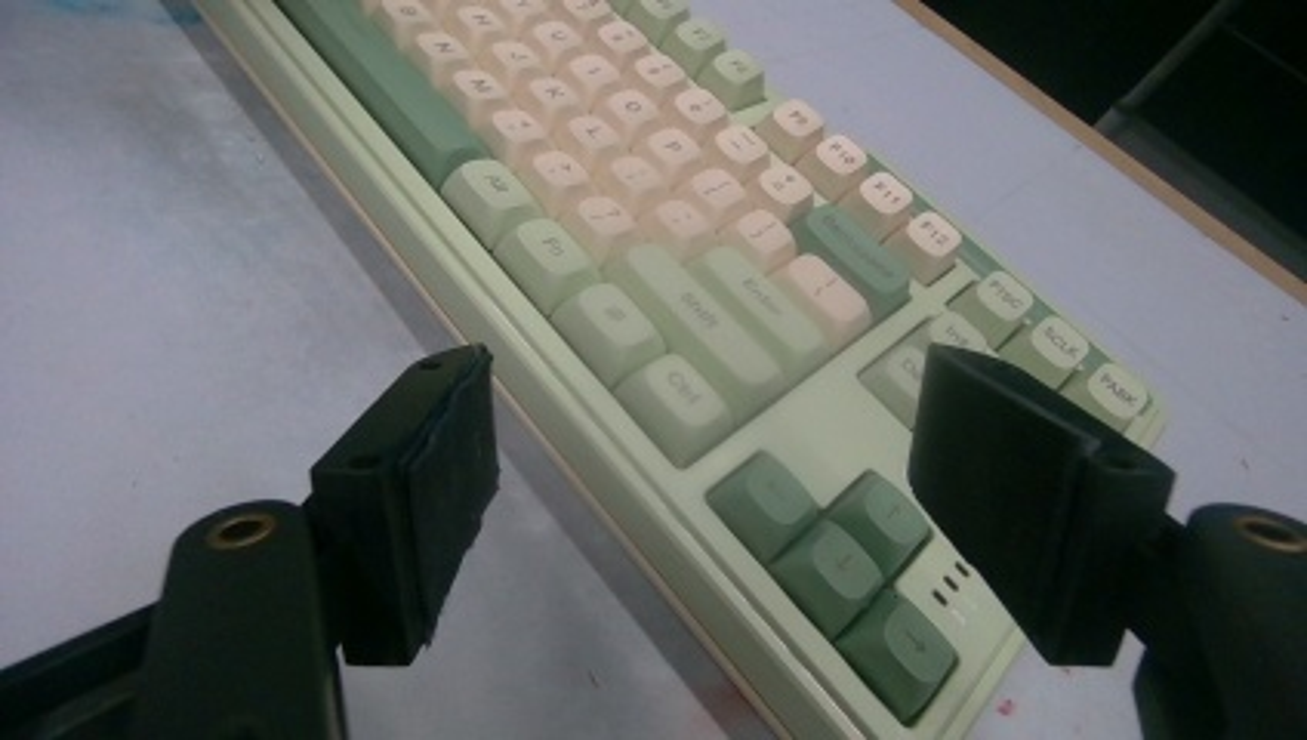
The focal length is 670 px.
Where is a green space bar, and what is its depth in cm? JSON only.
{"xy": [423, 124], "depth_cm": 17.2}
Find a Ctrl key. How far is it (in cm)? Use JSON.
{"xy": [673, 405], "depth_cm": 14.3}
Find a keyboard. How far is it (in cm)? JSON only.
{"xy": [704, 275], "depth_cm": 17.1}
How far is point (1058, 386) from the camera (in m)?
0.185
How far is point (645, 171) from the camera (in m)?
0.185
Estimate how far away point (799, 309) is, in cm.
17.1
